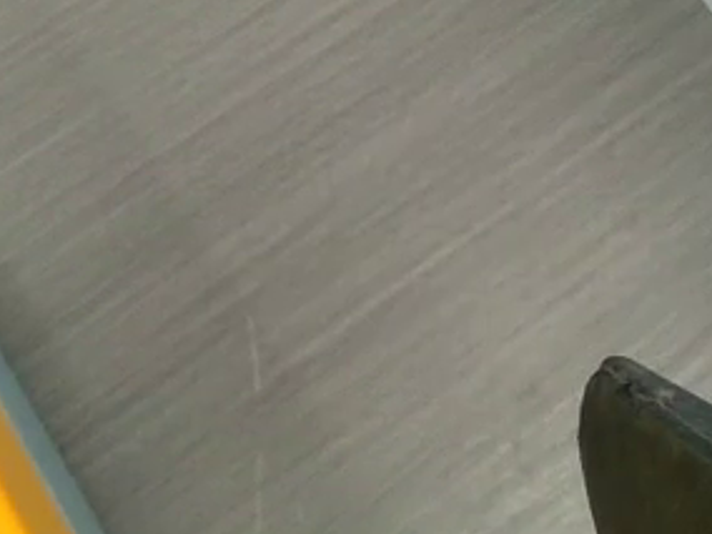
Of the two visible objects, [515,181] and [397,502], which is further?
[515,181]

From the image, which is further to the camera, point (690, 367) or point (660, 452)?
point (690, 367)

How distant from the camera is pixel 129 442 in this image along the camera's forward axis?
390mm

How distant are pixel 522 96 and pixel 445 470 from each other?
0.151m

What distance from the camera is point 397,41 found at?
44.0 centimetres

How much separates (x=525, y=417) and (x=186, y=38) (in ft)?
0.653

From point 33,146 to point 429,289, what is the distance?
0.164 meters

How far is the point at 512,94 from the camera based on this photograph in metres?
0.437

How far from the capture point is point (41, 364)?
39.5cm

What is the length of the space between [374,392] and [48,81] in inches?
7.01

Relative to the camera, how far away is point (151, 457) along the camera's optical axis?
0.390m

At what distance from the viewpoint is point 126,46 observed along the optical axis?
0.432 m

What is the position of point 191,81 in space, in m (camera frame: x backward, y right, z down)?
(-0.430, -0.066, -0.074)

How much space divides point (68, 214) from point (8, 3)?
0.314 ft

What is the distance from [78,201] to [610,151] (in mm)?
209

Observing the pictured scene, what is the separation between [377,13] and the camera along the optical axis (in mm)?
443

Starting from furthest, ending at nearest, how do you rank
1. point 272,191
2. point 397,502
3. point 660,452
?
point 272,191, point 397,502, point 660,452

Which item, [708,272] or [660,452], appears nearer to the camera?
[660,452]

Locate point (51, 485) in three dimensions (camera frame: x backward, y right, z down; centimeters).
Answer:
(-36.5, -10.4, 7.4)

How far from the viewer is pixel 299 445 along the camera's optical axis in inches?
15.53

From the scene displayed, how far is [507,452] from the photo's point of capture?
0.399 m

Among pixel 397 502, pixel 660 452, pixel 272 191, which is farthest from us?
pixel 272 191

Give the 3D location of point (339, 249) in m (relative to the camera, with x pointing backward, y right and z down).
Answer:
(-0.415, -0.007, -0.007)
